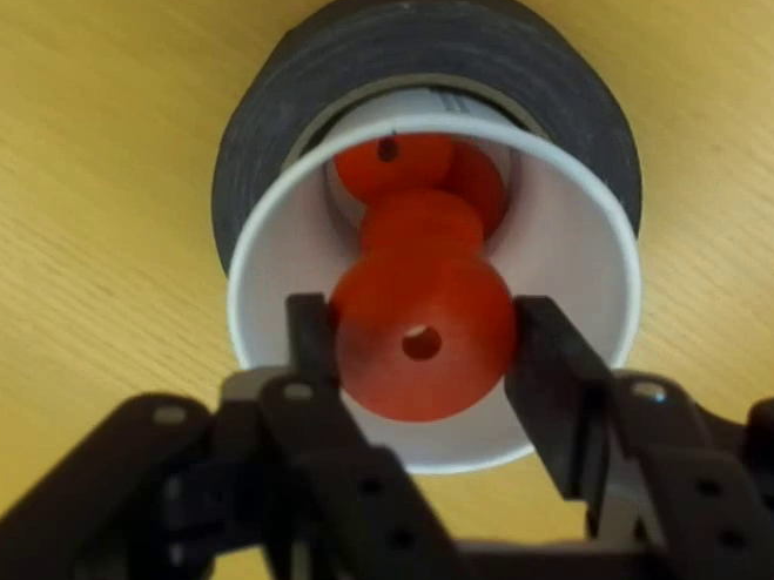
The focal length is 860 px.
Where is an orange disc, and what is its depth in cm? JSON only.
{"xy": [422, 303], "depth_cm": 16.0}
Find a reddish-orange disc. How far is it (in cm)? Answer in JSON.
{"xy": [475, 180], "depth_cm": 23.2}
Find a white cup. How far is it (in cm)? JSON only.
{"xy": [563, 254], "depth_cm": 21.1}
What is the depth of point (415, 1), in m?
0.223
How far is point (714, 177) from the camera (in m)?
0.278
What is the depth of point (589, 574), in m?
0.092
